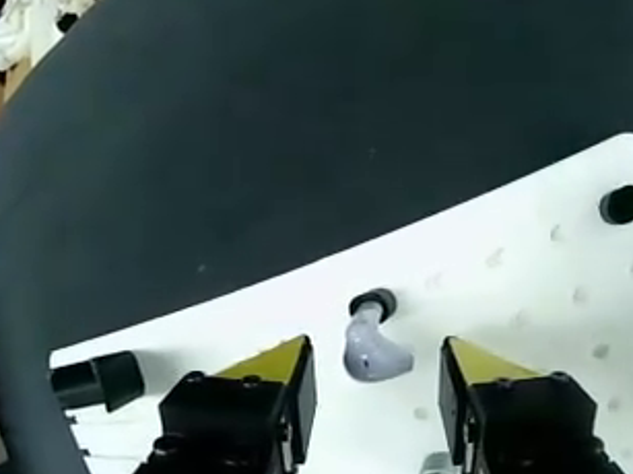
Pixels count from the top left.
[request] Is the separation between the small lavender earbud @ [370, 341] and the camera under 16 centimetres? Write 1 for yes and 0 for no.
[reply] 1
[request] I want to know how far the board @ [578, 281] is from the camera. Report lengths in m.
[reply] 0.112 metres
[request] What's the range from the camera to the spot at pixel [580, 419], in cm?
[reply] 6.7 centimetres
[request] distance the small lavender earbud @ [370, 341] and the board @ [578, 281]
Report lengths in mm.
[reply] 65 millimetres
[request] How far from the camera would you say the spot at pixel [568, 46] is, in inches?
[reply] 4.6 inches
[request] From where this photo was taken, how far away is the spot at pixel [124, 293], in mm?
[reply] 194 millimetres
